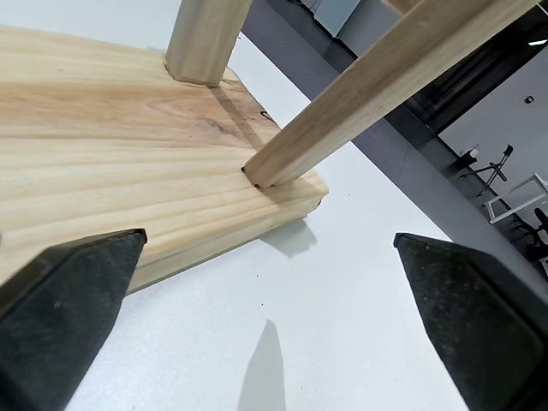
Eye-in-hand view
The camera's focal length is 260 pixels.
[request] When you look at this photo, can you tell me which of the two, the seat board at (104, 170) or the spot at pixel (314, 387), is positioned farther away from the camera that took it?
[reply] Probably the spot at pixel (314, 387).
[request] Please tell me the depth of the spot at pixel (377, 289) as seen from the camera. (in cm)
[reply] 20.6 cm from the camera.
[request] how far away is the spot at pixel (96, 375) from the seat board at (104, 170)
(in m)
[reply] The distance is about 0.081 m.
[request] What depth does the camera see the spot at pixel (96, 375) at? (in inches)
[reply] About 3.7 in.
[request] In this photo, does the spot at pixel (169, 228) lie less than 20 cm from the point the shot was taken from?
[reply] yes
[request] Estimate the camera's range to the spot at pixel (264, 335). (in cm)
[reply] Its depth is about 13.6 cm.
